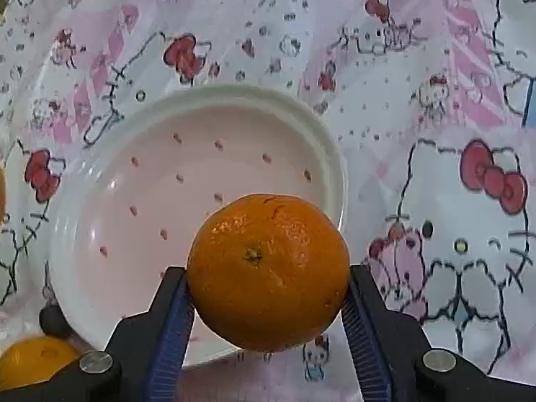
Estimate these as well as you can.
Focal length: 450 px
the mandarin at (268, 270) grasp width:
4.2 cm
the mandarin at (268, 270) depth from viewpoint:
10.1 cm
